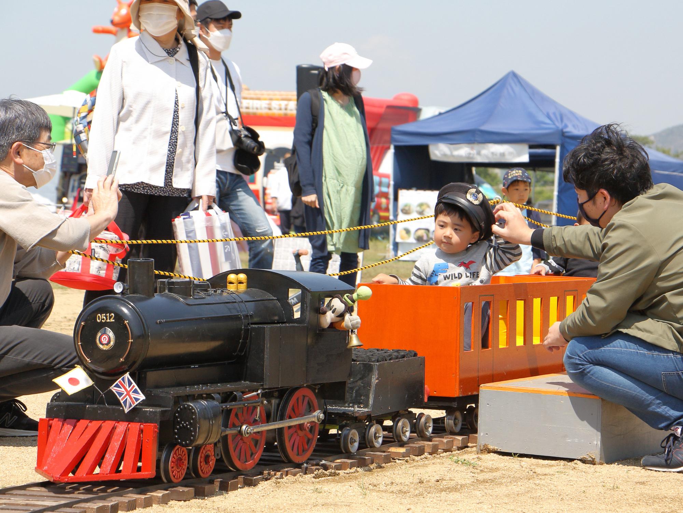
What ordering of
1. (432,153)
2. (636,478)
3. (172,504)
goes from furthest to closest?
(432,153)
(636,478)
(172,504)

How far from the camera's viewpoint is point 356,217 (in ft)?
49.1

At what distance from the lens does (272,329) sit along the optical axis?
7.52 metres

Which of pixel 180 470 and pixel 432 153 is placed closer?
pixel 180 470

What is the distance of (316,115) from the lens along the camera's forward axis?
1441 cm

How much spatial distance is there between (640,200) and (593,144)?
0.52 meters

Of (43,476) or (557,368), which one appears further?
(557,368)

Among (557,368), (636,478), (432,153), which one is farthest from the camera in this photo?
(432,153)

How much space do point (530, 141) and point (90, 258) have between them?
67.4ft

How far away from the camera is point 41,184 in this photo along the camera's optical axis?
809 cm

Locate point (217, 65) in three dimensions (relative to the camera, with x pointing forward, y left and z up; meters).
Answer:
(13.95, 1.00, 1.54)

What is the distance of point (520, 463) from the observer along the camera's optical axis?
27.8 ft

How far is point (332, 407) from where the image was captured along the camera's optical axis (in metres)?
8.51

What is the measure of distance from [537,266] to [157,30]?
4.67 metres

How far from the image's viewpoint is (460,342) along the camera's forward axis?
9203mm

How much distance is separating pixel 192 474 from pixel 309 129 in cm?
752

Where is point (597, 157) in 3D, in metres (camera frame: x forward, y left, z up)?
(8.53, -1.26, 0.49)

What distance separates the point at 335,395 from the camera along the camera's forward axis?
8508 millimetres

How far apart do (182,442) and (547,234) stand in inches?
121

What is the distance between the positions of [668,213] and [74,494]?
3.19m

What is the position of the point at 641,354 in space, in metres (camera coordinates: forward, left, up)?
(8.15, -1.41, -0.46)

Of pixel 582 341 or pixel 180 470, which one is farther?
pixel 582 341

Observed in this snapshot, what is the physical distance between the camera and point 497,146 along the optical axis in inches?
1229
